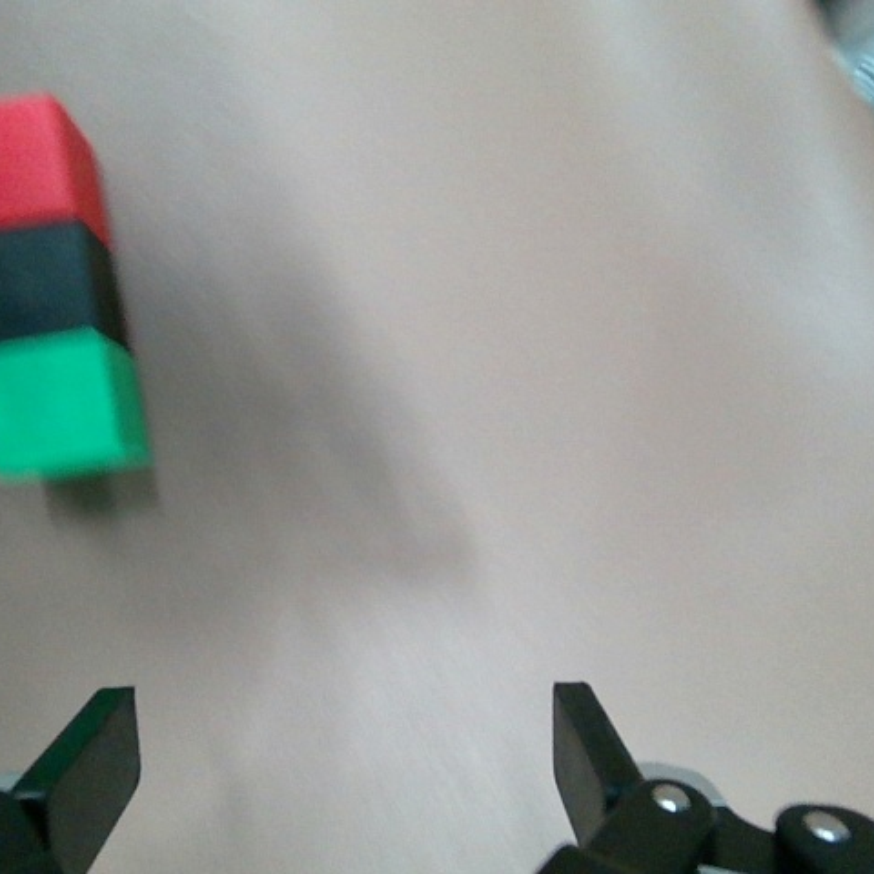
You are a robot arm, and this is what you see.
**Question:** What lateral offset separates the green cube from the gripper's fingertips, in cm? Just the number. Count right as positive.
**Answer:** -7.7

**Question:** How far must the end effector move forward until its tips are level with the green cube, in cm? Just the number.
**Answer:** 2.9

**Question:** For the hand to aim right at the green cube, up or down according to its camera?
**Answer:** up

